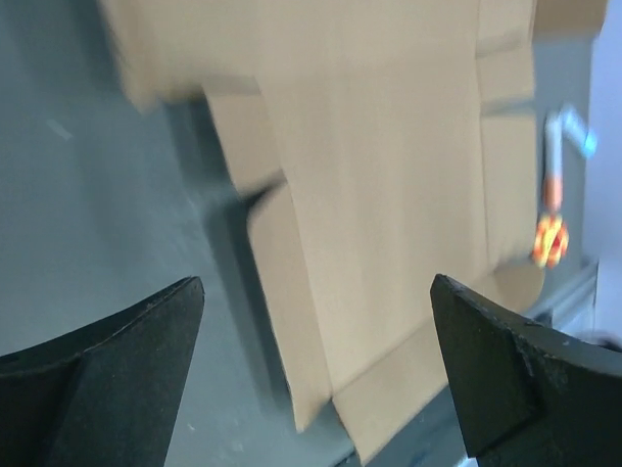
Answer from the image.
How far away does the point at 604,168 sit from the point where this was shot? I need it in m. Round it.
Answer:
0.65 m
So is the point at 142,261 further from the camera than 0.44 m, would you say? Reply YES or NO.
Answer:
NO
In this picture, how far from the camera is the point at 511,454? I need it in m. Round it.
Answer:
0.09 m
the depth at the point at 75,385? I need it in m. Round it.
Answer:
0.07 m
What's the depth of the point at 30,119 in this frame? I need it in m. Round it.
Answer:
0.18 m
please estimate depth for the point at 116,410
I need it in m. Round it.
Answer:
0.09 m
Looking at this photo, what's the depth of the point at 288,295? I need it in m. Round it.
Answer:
0.28 m
